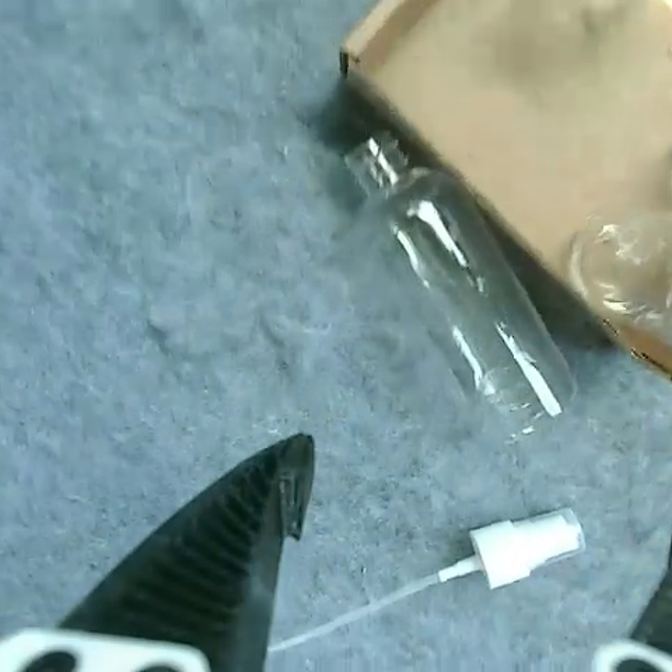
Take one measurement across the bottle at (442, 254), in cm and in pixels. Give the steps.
Real span ≈ 12.4 cm
Edge pixels: (370, 139), (544, 416)
Apparent span = √((544 - 370)² + (416 - 139)²) = 327 px
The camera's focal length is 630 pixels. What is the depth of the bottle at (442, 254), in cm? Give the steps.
Distance from the camera = focal length · real span / apparent span = 630 · 12.4 / 327 = 23.9 cm
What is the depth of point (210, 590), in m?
0.087
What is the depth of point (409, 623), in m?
0.263
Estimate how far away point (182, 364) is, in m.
0.237
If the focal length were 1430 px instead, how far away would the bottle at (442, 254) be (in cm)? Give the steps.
Distance from the camera = focal length · real span / apparent span = 1430 · 12.4 / 327 = 54.2 cm
